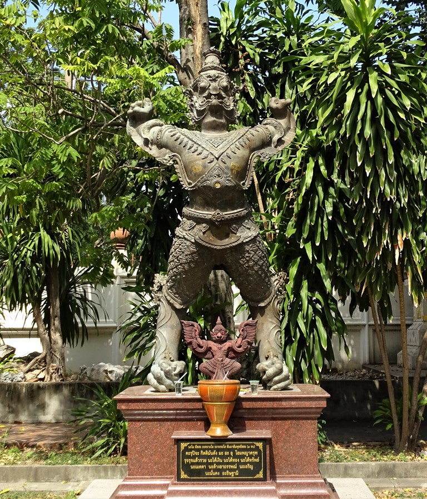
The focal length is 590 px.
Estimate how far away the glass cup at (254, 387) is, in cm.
467.2
